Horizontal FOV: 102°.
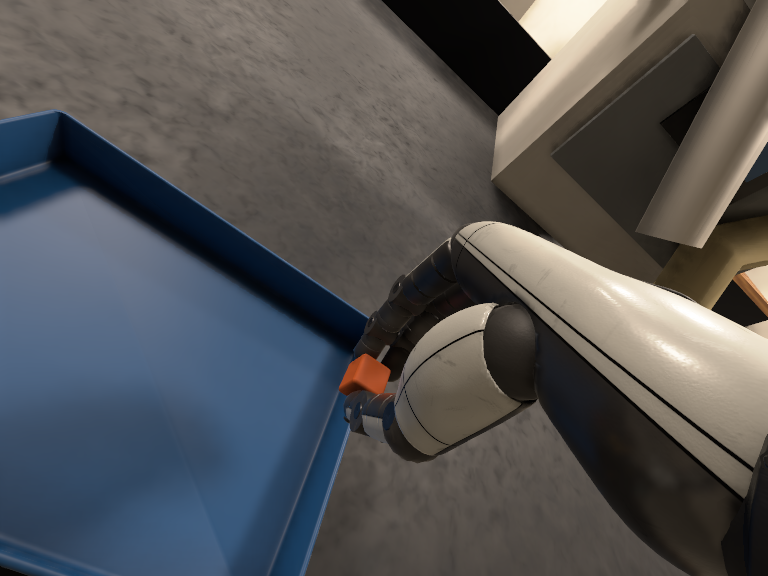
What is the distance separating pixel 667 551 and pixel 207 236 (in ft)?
1.36

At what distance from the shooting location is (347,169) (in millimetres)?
736

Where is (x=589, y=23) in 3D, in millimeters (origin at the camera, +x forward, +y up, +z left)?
(1401, 1189, -924)

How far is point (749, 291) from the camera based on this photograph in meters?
3.07

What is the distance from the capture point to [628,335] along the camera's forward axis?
0.07 meters

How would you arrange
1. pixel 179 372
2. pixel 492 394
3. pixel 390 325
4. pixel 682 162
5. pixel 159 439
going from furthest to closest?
1. pixel 682 162
2. pixel 179 372
3. pixel 159 439
4. pixel 390 325
5. pixel 492 394

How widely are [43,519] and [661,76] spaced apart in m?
1.38

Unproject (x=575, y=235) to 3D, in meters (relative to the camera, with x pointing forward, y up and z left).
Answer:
(1.285, 0.216, -0.789)

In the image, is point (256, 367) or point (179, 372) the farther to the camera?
point (256, 367)

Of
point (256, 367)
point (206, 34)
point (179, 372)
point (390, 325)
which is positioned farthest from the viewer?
point (206, 34)

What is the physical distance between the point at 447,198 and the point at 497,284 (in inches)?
35.16

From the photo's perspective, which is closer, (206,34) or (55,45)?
(55,45)

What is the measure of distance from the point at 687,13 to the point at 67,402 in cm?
141.4

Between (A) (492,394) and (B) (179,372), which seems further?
(B) (179,372)

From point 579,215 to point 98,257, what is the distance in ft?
4.65

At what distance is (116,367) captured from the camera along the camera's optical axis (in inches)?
10.39

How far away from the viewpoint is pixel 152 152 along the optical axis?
1.562 feet

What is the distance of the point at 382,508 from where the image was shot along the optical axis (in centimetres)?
41.1

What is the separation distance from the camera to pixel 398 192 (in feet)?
2.67

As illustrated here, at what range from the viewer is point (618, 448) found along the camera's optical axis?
67 millimetres

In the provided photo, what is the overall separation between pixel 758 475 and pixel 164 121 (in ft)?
2.29

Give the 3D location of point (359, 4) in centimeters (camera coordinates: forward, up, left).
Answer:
(139.5, 126.9, 11.0)

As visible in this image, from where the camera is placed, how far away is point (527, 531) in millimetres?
522
